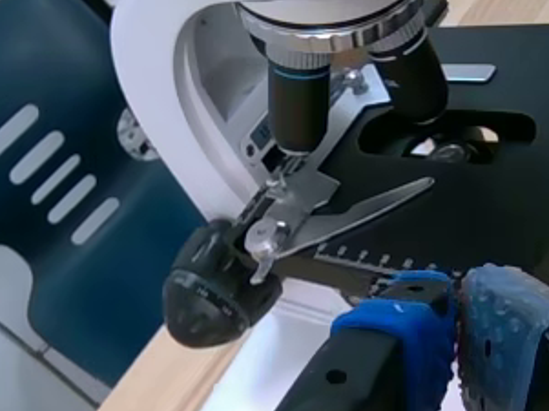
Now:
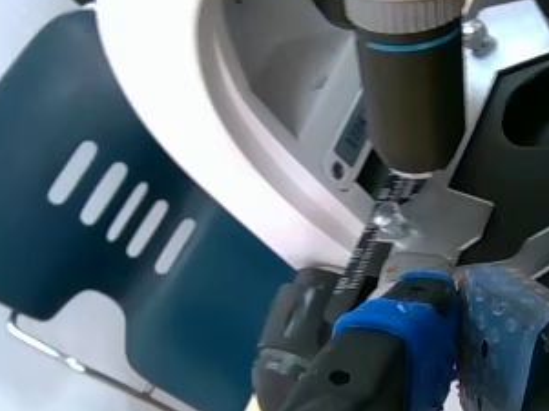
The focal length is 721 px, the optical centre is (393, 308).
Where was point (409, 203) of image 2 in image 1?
[290, 177]
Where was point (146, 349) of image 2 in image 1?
[48, 311]
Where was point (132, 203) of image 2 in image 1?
[62, 172]
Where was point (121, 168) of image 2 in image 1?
[58, 137]
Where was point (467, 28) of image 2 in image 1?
[353, 75]
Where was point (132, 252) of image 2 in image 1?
[52, 219]
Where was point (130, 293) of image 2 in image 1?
[42, 256]
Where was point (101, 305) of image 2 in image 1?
[12, 262]
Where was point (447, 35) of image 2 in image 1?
[321, 74]
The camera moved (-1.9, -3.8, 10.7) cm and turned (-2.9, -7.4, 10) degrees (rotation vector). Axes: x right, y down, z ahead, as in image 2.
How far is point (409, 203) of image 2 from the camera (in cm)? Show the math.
Match in image 1: (290, 177)
Lens distortion: small
Without the rotation = (290, 177) rotated by (2.9, 7.4, -10) degrees = (359, 153)
Parallax in x = 359 - 409 = -50 px
Pixels from centre = 359 - 393 = -34 px
Depth = (focal length * move right - pixels from centre * move ahead) / parallax = (721 * (-1.9) - (-34) * 10.7) / (-50) = (-1369.9 - (-363.8)) / (-50) = -1006.1 / (-50) = 20.1 cm
